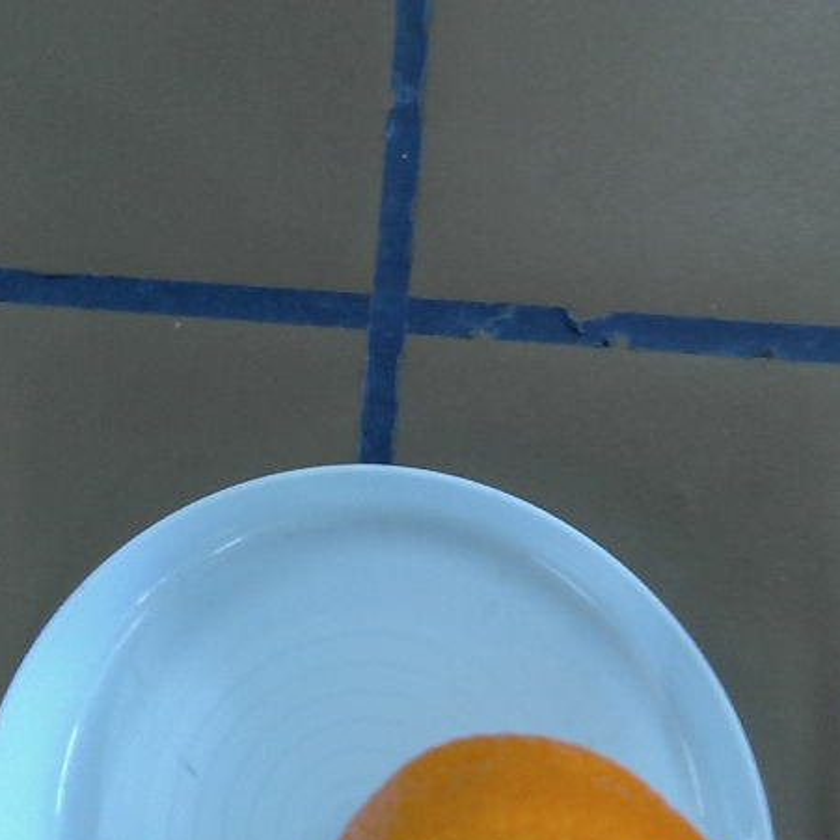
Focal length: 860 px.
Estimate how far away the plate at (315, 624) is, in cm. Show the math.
Physical size ≈ 16.7 cm
Edges: (9, 685), (709, 670)
Size in the image = √((709 - 9)² + (685 - 670)²) = 700 px
Depth = focal length × physical size / size in the image = 860 × 16.7 / 700 = 20.5 cm
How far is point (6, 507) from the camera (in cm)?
23.4
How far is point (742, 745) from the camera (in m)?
0.194
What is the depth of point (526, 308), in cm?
22.7
